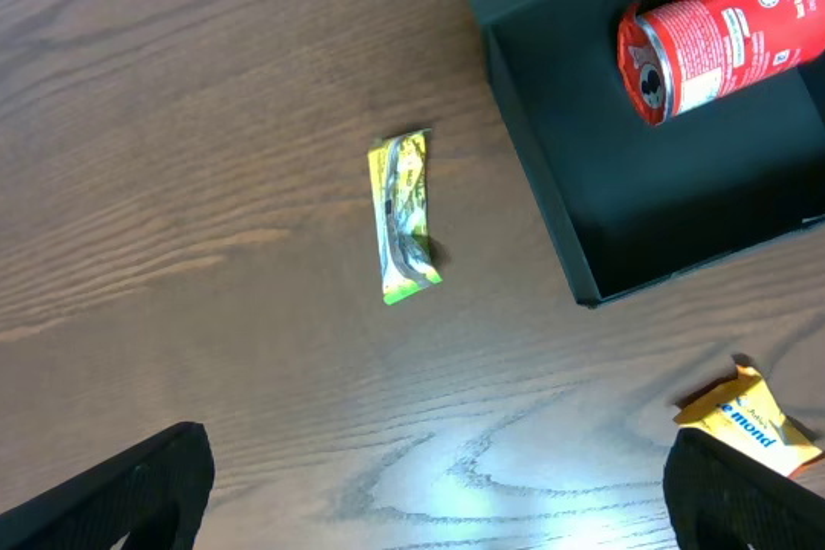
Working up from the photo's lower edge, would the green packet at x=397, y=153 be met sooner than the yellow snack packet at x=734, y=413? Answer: No
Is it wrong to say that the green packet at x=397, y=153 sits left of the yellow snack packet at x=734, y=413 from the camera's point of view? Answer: No
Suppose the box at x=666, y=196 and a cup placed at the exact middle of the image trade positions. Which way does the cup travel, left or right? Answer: Right
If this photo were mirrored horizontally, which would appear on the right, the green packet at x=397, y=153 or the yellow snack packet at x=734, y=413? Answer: The green packet
